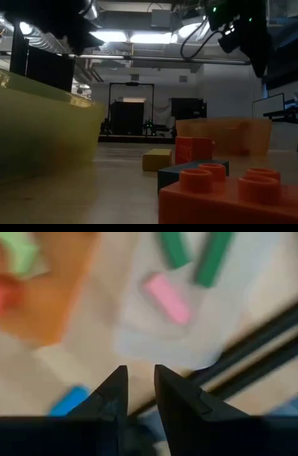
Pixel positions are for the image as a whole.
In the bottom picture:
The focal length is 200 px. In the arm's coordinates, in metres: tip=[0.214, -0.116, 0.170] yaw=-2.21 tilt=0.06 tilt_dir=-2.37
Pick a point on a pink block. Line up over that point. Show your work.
Pink block: at (167, 297)
Going straight down, the gripper lands at: (121, 309)
Error right in the image ≈ 0.059 m
Error up in the image ≈ 0.018 m
Image right, in the arm's axes = (cos(yaw), sin(yaw)) = (cos(-2.21), sin(-2.21)) = (-0.597, -0.803)
Image up, in the arm's axes = (-sin(yaw), cos(yaw)) = (0.803, -0.597)
Move = error right * image right + error up * image up = 0.059 * (-0.597, -0.803) + 0.018 * (0.803, -0.597) = (-0.021, -0.058) m
New position = tip + move = (0.214, -0.116) + (-0.021, -0.058) = (0.193, -0.174) m
Distance to move = sqrt((-0.021)^2 + (-0.058)^2) = 0.062 m
Lined up to begin with (within 0.02 m)? 0.062 >= 0.02, so no
